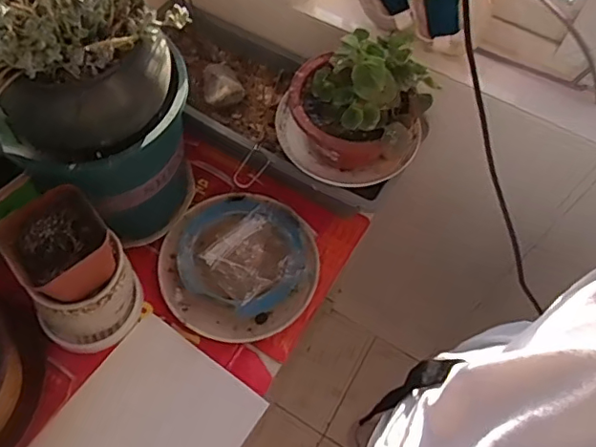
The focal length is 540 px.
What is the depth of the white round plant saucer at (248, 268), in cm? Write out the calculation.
Edge pixels: (157, 268), (320, 268)
Real size ≈ 22.7 cm
Apparent size = 320 - 157 = 163 px
Depth = focal length × real size / apparent size = 540 × 22.7 / 163 = 75.2 cm
